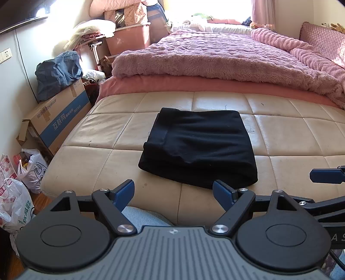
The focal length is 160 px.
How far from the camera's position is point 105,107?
576 mm

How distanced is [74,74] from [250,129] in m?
1.329

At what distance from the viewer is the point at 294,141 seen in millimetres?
343

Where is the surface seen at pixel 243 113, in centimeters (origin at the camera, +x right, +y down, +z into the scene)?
(21.5, -9.3, 45.4)

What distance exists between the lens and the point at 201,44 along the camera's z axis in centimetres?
108.6

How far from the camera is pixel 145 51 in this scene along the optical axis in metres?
0.671

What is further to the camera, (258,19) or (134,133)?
(258,19)

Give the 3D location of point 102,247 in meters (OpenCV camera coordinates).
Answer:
(-0.026, 0.038, 0.046)

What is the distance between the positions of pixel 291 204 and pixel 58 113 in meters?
1.320

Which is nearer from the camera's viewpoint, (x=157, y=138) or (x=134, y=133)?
(x=157, y=138)

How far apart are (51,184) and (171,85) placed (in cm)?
55.5

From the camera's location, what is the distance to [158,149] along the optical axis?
315 millimetres

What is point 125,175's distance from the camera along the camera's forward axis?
0.334 meters

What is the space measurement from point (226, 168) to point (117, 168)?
235mm

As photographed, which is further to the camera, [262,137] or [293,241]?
[262,137]

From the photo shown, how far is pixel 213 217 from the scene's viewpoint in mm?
256

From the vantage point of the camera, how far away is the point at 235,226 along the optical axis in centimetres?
6.1
